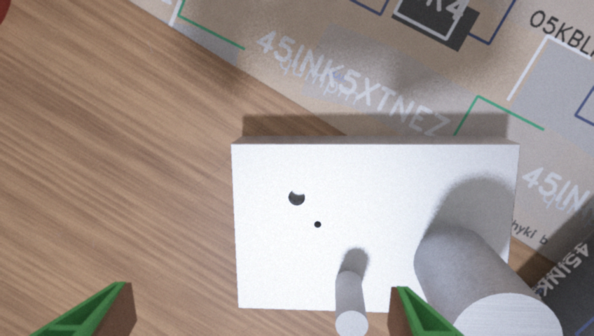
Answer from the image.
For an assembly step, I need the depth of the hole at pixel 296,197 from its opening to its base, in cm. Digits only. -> 0.9
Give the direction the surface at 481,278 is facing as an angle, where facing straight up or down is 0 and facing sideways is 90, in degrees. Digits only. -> 90
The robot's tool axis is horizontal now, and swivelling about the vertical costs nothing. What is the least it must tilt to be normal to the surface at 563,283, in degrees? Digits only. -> 9
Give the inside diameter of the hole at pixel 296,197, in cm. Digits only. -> 0.9
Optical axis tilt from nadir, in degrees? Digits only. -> 13
